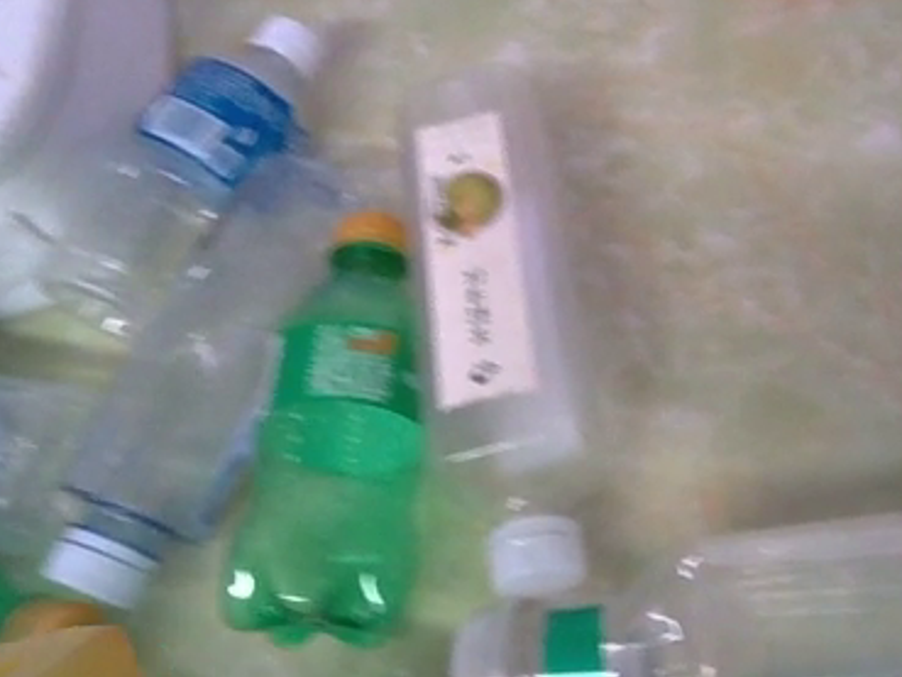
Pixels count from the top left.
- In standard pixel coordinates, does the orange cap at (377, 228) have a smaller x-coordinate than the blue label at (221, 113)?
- no
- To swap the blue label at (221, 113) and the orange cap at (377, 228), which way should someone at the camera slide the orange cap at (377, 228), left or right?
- left
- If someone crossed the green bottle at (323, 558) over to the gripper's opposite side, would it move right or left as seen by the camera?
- right
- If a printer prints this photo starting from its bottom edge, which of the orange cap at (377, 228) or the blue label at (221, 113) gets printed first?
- the orange cap
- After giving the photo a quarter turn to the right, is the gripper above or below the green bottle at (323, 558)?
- below
